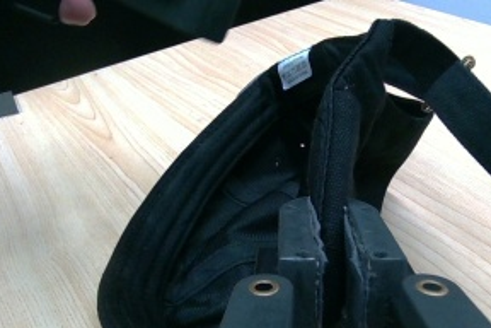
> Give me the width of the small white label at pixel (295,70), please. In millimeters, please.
20 mm.
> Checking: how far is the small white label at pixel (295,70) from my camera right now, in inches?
8.8 in.
